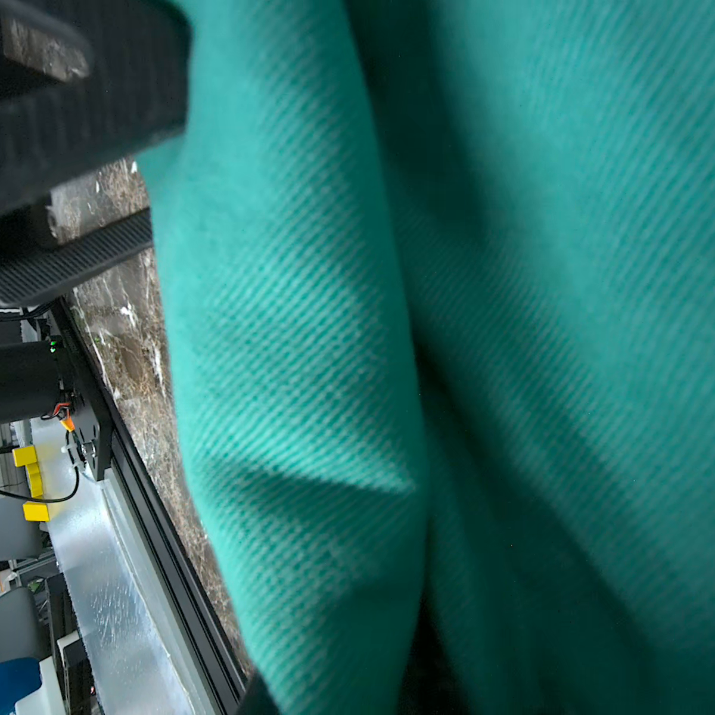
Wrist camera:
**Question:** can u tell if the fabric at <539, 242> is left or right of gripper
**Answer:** Right.

